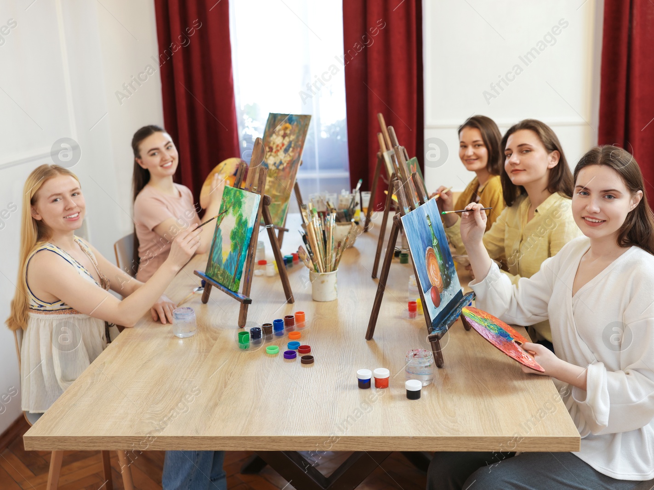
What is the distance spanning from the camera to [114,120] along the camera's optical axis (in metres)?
3.89

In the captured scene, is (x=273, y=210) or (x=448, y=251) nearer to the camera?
(x=448, y=251)

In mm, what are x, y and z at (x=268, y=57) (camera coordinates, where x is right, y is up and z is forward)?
(-384, 1240, 3925)

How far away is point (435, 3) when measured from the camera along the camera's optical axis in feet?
12.0

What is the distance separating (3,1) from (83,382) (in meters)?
2.10

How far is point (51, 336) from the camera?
1859 millimetres

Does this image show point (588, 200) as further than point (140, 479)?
No

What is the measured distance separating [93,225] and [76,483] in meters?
1.73

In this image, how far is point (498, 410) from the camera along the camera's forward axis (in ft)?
4.24

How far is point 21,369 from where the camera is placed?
1838mm

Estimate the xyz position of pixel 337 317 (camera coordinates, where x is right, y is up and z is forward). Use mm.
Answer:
(34, -230, 1880)

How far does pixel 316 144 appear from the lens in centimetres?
402

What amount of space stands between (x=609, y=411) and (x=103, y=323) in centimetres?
152

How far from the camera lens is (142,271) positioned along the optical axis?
274 centimetres

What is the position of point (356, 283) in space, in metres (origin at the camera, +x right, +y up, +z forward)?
(0.11, -0.15, 2.23)

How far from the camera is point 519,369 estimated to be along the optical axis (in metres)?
1.47

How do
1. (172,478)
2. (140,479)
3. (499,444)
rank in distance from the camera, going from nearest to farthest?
1. (499,444)
2. (172,478)
3. (140,479)

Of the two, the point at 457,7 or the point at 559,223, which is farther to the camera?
the point at 457,7

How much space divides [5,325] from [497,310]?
2.19m

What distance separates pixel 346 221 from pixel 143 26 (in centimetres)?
212

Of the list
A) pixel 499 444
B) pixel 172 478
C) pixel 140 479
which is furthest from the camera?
pixel 140 479

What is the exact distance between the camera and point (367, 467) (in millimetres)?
1740

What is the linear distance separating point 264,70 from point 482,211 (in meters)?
2.61
